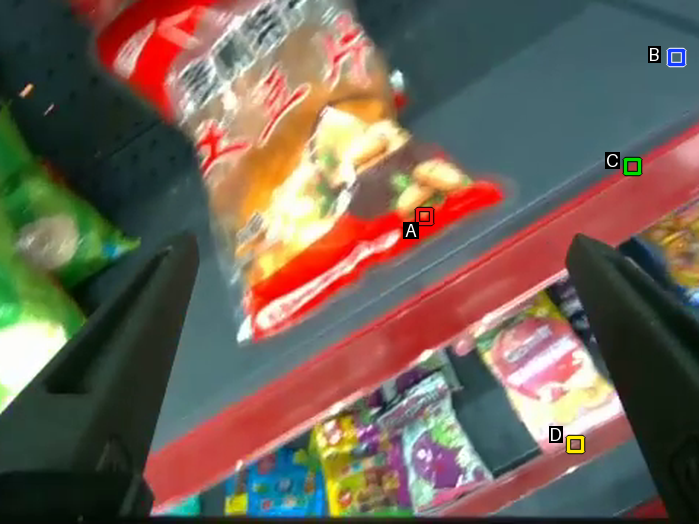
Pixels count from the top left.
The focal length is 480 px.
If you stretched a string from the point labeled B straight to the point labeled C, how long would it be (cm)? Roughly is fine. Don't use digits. nine centimetres
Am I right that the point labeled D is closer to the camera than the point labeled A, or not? no
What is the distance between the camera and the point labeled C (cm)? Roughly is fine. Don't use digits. twenty-seven centimetres
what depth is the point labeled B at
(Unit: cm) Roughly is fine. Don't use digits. twenty-nine centimetres
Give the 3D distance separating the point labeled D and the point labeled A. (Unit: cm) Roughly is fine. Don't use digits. forty-four centimetres
